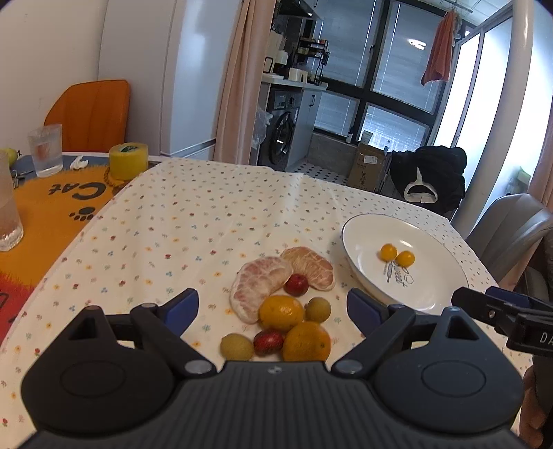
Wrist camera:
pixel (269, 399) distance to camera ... 4.7 cm.
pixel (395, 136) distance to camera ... 248.5 cm.
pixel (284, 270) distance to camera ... 28.0 cm.
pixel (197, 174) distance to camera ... 47.5 cm.
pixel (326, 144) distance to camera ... 271.9 cm.
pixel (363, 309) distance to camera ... 11.7 cm.
